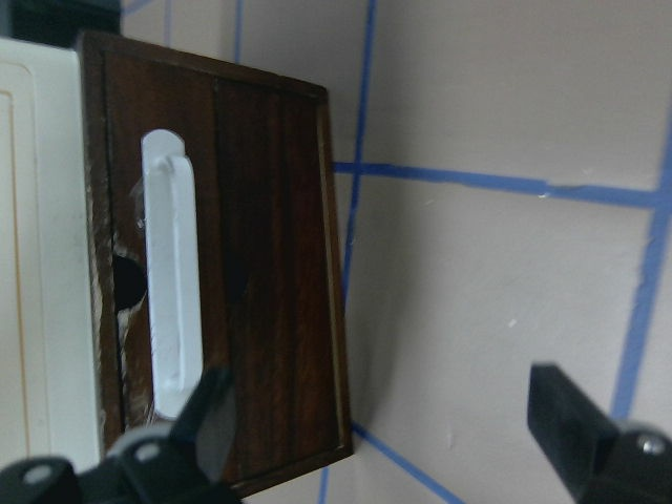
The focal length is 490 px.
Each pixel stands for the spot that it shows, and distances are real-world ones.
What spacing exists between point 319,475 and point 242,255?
0.829 ft

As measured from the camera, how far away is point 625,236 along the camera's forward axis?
0.265 metres

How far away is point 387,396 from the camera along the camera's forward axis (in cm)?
41.4

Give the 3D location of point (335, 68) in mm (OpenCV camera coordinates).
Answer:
(-8, -164, 444)

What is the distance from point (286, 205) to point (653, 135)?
0.265 metres

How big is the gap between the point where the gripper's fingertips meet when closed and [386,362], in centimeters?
26.1

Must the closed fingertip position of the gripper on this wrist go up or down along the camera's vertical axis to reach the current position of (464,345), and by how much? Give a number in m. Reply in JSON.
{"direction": "down", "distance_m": 0.030}

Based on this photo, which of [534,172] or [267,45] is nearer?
[534,172]

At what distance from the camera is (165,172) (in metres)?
0.339

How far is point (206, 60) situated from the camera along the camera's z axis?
0.379 m

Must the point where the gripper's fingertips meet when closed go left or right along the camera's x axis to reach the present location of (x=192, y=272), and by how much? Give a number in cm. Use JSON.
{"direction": "left", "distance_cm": 11.2}

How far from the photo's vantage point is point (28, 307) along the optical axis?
29.9 centimetres

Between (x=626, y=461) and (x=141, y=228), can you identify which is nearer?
(x=626, y=461)

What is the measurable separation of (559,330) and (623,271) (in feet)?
0.171

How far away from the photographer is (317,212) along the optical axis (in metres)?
0.436

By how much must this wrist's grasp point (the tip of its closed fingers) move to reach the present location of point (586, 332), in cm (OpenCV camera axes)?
(12.8, 0.9, 12.4)

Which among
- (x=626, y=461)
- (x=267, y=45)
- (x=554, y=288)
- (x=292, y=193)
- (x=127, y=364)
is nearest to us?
(x=626, y=461)

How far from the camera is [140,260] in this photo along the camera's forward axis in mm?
338

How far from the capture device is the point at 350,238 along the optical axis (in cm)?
43.9

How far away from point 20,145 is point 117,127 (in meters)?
0.058

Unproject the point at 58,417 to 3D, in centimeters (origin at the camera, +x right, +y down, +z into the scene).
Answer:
(-17.8, 10.4, 30.4)

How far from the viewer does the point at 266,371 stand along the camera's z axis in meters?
0.394

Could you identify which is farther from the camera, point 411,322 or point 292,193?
point 292,193

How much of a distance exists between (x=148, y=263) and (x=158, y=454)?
0.260 meters

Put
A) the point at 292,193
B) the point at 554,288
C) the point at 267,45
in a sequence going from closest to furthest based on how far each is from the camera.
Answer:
the point at 554,288, the point at 292,193, the point at 267,45

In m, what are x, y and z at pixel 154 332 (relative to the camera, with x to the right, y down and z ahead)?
(-0.128, 0.056, 0.332)

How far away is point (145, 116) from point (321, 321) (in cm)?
21.5
